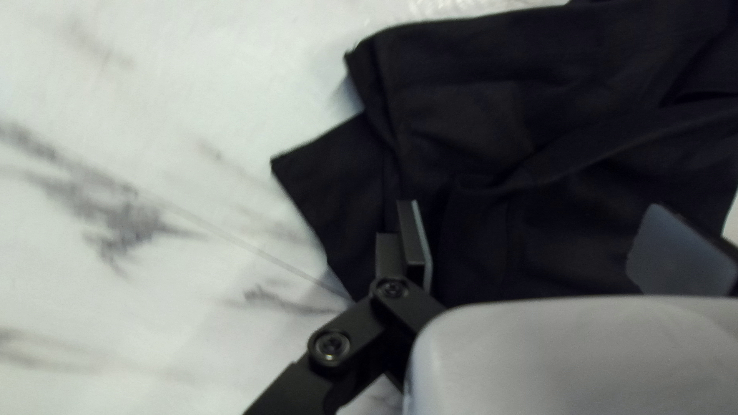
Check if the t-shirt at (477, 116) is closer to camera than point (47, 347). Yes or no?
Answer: yes
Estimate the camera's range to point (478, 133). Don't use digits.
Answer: twenty-two centimetres
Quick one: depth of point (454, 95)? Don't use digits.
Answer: twenty-one centimetres
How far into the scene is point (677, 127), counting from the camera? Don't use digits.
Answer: twenty centimetres
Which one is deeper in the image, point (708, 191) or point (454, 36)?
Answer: point (708, 191)
